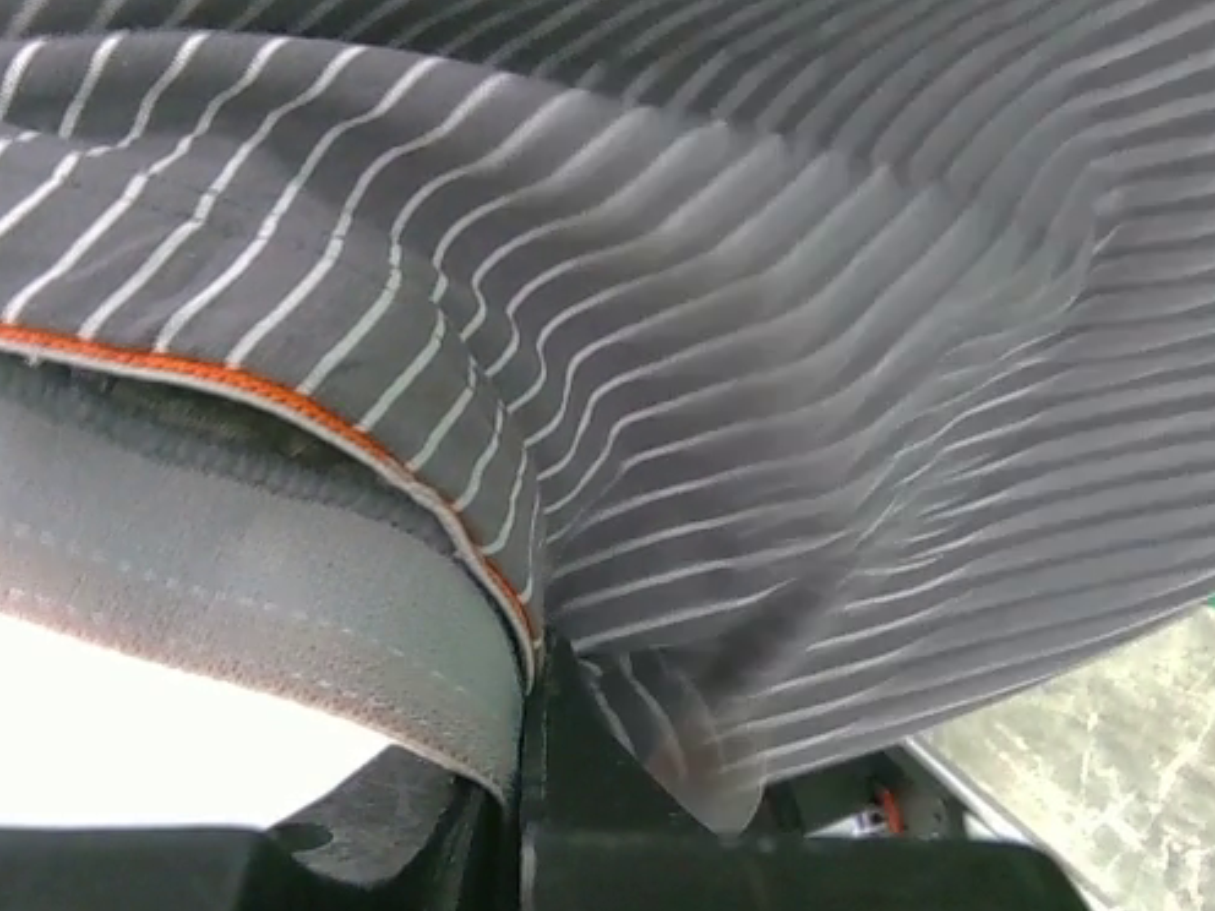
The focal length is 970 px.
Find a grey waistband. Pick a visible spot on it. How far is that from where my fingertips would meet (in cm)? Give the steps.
Where the fingertips would meet: at (525, 653), depth ≈ 14.9 cm
Grey waistband: at (126, 562), depth ≈ 8.7 cm
Ahead = object depth − fingertip depth = 8.7 − 14.9 = -6.2 cm
Right of the fingertips ≈ -3.4 cm
Down from the fingertips ≈ -1.6 cm
Distance = √(ahead² + right² + down²) = √((-6.2)² + (-3.4)² + (-1.6)²) = 7.2 cm
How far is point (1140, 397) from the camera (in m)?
0.149
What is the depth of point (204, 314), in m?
0.089
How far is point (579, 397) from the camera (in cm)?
12.3
